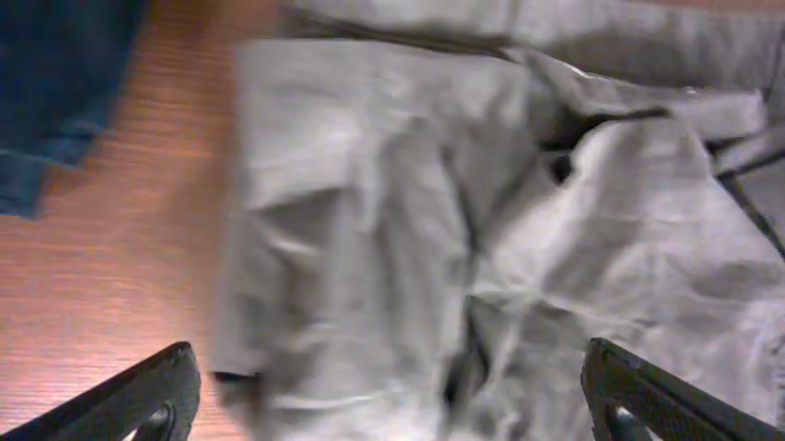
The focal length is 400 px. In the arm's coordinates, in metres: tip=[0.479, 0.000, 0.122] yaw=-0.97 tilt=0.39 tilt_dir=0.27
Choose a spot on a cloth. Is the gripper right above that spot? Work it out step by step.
Cloth: at (66, 37)
Going straight down, the gripper lands at: (361, 260)
Gap right in the picture ≈ -0.116 m
Gap up in the picture ≈ 0.098 m
Picture right, in the arm's axes = (cos(yaw), sin(yaw)) = (cos(-0.97), sin(-0.97)) = (0.565, -0.825)
Picture up, in the arm's axes = (-sin(yaw), cos(yaw)) = (0.825, 0.565)
Move = gap right * picture right + gap up * picture up = -0.116 * (0.565, -0.825) + 0.098 * (0.825, 0.565) = (0.015, 0.151) m
Goal = tip + move = (0.479, 0.000) + (0.015, 0.151) = (0.494, 0.151) m
Length of the move = sqrt(0.015^2 + 0.151^2) = 0.152 m
Lined up (within 0.02 m)? 0.152 >= 0.02, so no
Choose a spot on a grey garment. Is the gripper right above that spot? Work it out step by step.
Grey garment: at (412, 234)
Going straight down, the gripper lands at: (361, 260)
Gap right in the picture ≈ 0.023 m
Gap up in the picture ≈ 0.019 m
Picture right, in the arm's axes = (cos(yaw), sin(yaw)) = (cos(-0.97), sin(-0.97)) = (0.565, -0.825)
Picture up, in the arm's axes = (-sin(yaw), cos(yaw)) = (0.825, 0.565)
Move = gap right * picture right + gap up * picture up = 0.023 * (0.565, -0.825) + 0.019 * (0.825, 0.565) = (0.029, -0.008) m
Goal = tip + move = (0.479, 0.000) + (0.029, -0.008) = (0.508, -0.008) m
Length of the move = sqrt(0.029^2 + (-0.008)^2) = 0.030 m
Lined up (within 0.02 m)? 0.030 >= 0.02, so no
